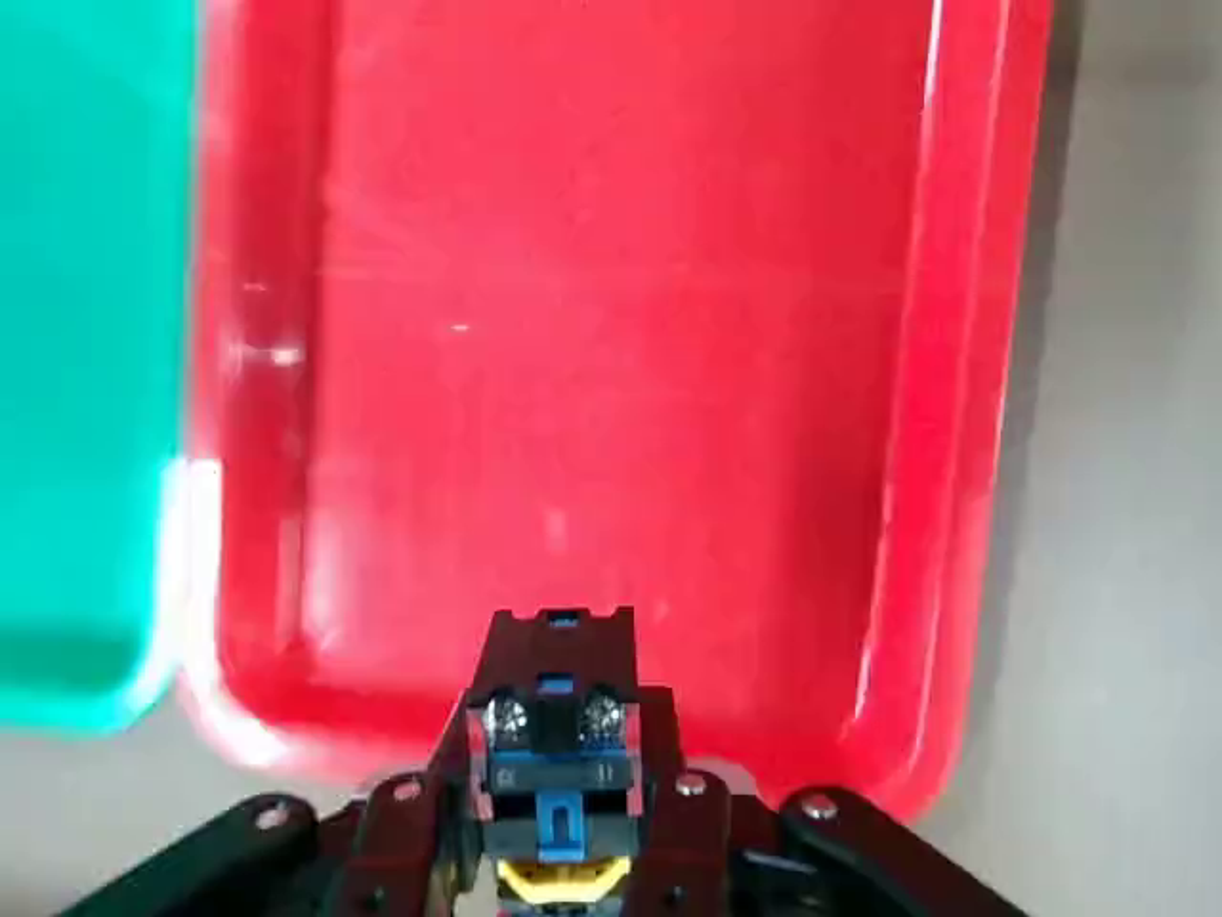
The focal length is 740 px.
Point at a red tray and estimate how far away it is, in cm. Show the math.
Position in the image: (604, 304)
Opposite edges: (195, 373), (1000, 409)
Size in the image = sqrt((1000 - 195)^2 + (409 - 373)^2) = 806 px
Physical size: about 25.8 cm
Depth = focal length * physical size / size in the image = 740 * 25.8 / 806 = 23.7 cm
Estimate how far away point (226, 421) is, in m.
0.25
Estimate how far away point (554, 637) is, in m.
0.14
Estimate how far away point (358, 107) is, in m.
0.26
